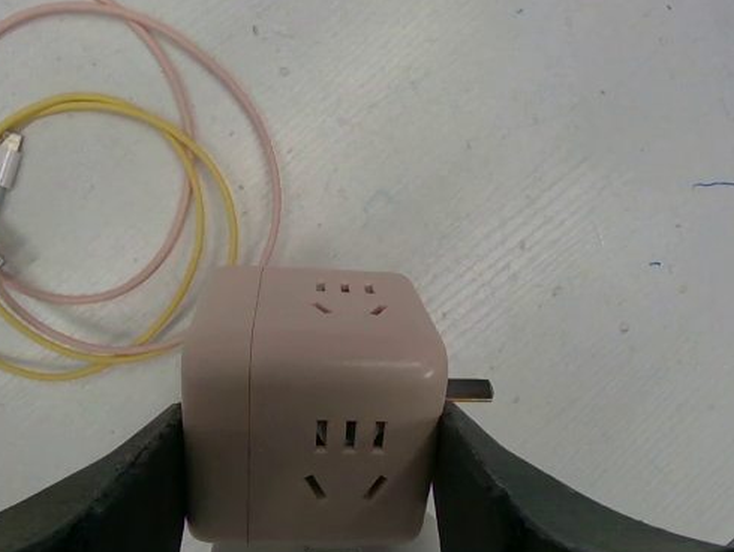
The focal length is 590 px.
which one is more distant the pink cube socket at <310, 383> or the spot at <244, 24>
spot at <244, 24>
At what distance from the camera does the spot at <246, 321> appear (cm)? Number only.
12.4
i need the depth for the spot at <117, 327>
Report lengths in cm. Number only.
22.5
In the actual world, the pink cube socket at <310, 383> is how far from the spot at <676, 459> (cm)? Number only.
21.8
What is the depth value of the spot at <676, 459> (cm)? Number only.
26.3
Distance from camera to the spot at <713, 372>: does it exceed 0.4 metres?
no
